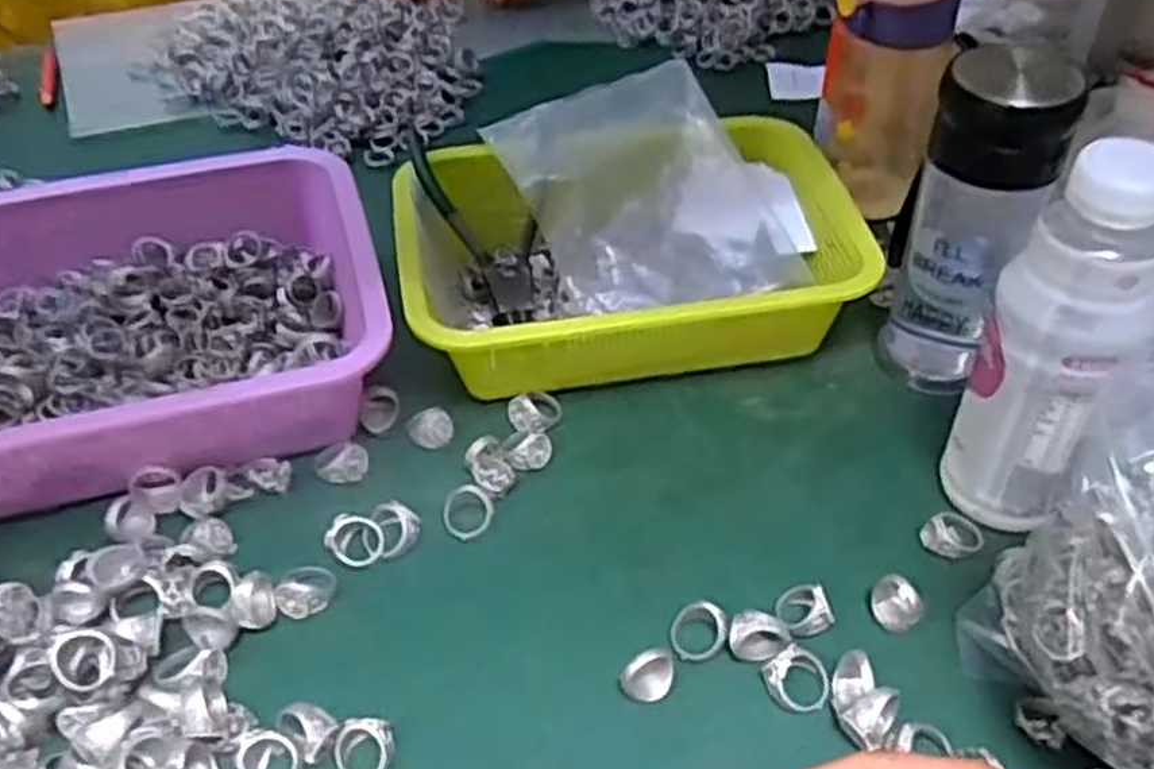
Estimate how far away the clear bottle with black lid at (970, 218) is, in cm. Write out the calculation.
Edges: (1033, 42), (906, 385)
Physical span ≈ 19.7 cm
Span in the image = sqrt((1033 - 906)^2 + (385 - 42)^2) = 366 px
Focal length ≈ 1000 px
Distance from the camera = focal length * physical span / span in the image = 1000 * 19.7 / 366 = 53.8 cm
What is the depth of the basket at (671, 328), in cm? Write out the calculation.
Edges: (398, 293), (869, 229)
Physical span ≈ 29.1 cm
Span in the image = sqrt((869 - 398)^2 + (293 - 229)^2) = 475 px
Distance from the camera = focal length * physical span / span in the image = 1000 * 29.1 / 475 = 61.3 cm
